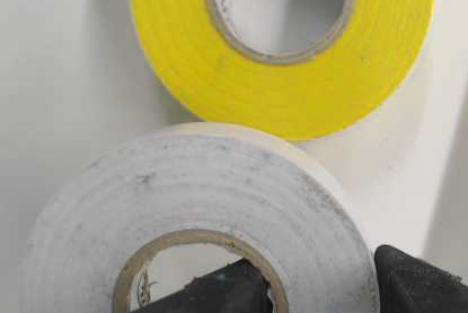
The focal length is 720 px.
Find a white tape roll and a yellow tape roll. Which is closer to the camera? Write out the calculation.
White tape roll: at (238, 183), depth ≈ 12.6 cm
Yellow tape roll: at (306, 96), depth ≈ 18.0 cm
Compare the depths: 12.6 < 18.0
Answer: white tape roll
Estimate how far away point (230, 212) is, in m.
0.128
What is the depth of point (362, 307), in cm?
13.4
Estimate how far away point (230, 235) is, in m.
0.129
